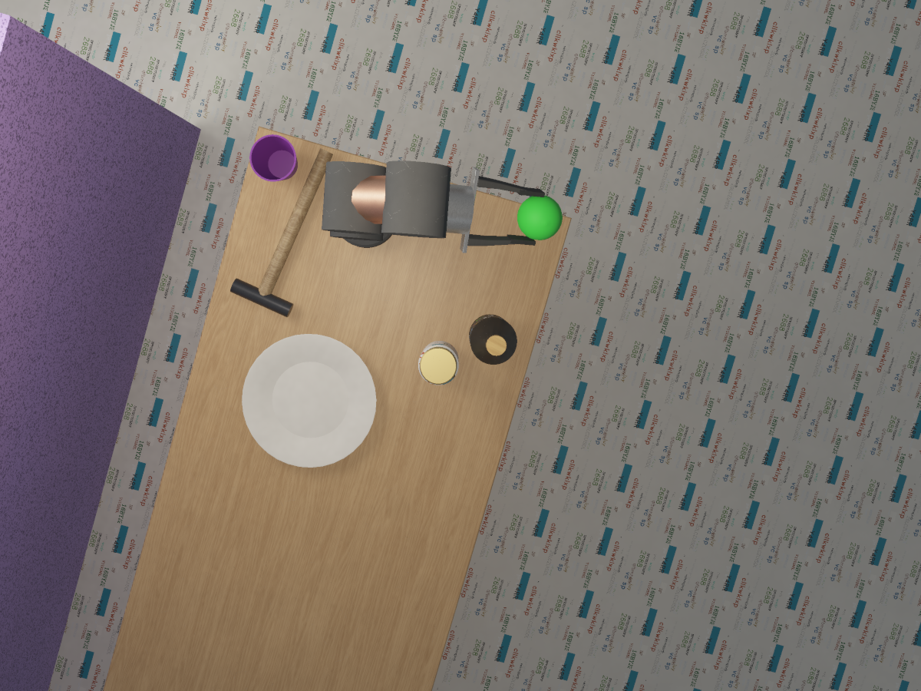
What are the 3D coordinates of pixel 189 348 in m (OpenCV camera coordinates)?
(-0.650, 0.006, 2.449)

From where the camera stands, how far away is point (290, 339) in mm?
1814

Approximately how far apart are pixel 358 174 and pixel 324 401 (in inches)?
22.15

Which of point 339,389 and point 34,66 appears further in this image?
point 339,389

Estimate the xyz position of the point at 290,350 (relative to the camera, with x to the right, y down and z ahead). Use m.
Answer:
(-0.303, 0.009, 1.822)

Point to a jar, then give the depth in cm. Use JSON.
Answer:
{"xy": [438, 362], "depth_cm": 169.3}

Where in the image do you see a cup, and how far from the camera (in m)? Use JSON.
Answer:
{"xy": [273, 158], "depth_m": 1.810}

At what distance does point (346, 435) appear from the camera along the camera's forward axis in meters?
1.83

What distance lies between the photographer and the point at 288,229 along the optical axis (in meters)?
1.80

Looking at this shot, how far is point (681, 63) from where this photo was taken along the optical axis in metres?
2.41

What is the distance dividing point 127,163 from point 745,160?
1.40m

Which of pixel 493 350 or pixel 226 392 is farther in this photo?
pixel 226 392

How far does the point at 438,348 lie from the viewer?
169.1cm

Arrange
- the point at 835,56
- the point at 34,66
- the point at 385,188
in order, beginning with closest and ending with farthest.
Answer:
the point at 385,188 → the point at 34,66 → the point at 835,56

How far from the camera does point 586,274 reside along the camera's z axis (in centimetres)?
244.1

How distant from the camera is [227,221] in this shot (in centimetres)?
243.1

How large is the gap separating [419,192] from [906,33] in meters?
1.64

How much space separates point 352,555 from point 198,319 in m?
0.85

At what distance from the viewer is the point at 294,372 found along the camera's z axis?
6.016 ft
